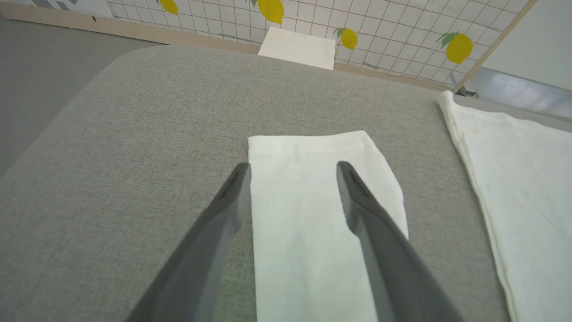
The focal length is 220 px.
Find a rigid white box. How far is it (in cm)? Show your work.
Pixel: (298, 47)
Endpoints: (263, 40), (334, 55)
Size in the image = √((334 − 263)² + (55 − 40)²) = 73 px
Real size ≈ 22.3 cm
Depth = focal length × real size ÷ size in the image = 220 × 22.3 ÷ 73 = 67.2 cm
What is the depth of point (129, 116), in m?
0.21
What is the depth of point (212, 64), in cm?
27.3
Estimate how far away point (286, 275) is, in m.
0.14
